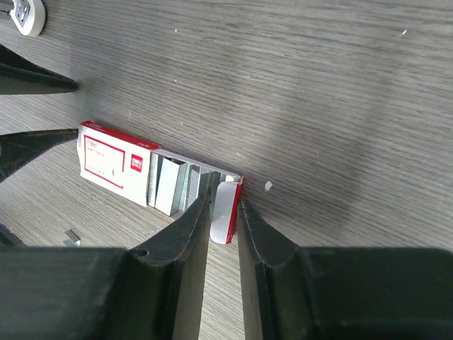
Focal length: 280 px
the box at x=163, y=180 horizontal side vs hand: left
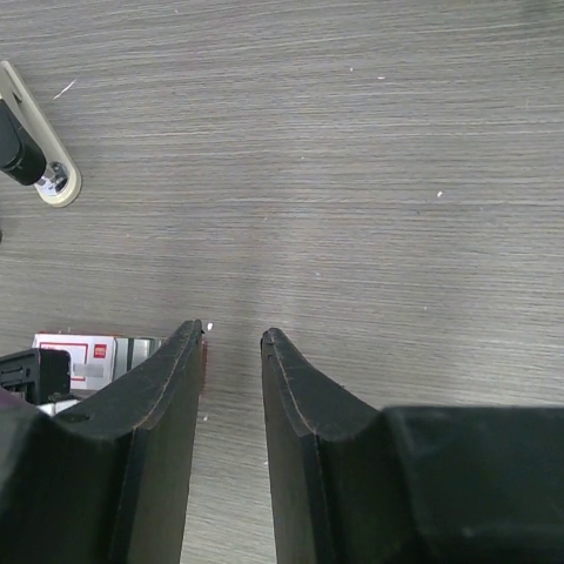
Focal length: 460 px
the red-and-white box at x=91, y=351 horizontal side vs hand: left
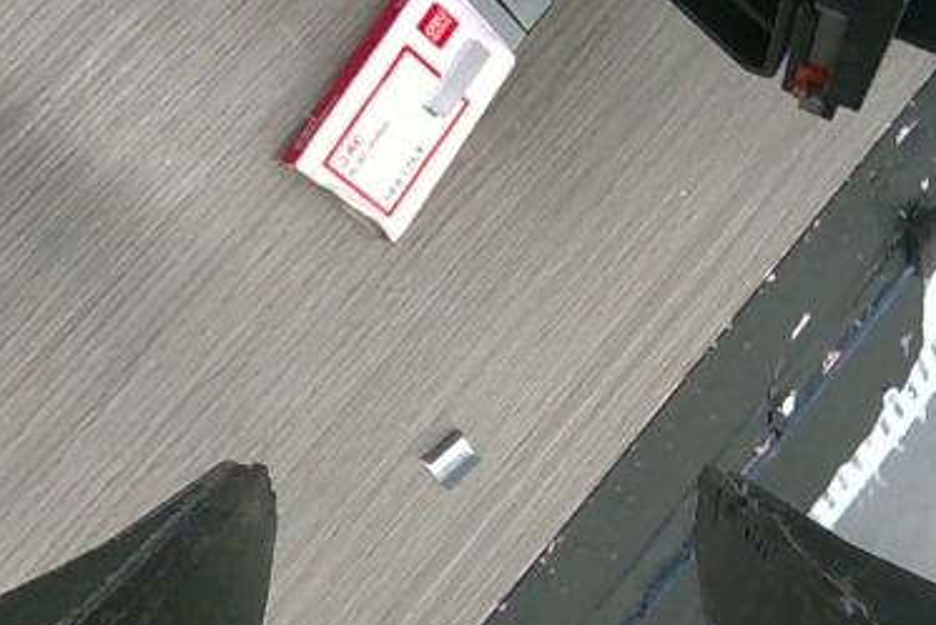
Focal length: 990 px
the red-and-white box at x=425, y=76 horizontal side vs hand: left
